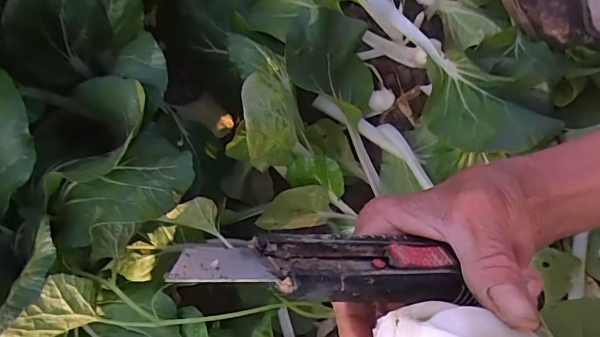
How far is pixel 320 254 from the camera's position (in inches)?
7.08

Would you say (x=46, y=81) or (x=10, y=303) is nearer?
(x=10, y=303)

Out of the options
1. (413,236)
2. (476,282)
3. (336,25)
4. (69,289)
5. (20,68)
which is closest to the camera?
(476,282)

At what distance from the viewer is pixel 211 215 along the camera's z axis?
33.0 centimetres

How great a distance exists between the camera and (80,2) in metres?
0.357

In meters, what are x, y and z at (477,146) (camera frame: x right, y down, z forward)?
(0.163, -0.020, 0.417)

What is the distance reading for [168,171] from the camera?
0.316 meters

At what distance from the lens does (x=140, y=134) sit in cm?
33.3

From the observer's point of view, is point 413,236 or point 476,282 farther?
point 413,236

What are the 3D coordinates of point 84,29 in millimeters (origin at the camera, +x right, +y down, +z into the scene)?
(-174, -112, 367)

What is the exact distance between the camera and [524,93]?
1.417 ft

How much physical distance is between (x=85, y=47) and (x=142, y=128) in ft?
0.368

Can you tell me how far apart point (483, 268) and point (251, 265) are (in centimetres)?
9.0

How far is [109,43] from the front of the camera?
1.265ft

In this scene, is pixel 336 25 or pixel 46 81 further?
pixel 336 25

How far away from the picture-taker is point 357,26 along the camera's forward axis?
17.99 inches

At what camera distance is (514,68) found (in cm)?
43.5

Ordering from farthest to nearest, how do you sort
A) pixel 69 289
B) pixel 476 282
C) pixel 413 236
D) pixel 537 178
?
pixel 69 289 → pixel 537 178 → pixel 413 236 → pixel 476 282

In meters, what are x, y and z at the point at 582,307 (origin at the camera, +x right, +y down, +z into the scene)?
(0.198, 0.098, 0.319)

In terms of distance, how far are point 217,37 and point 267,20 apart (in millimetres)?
61

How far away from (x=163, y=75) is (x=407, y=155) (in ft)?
0.819

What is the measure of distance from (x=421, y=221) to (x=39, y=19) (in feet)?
1.067

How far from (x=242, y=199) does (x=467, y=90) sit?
25.0cm
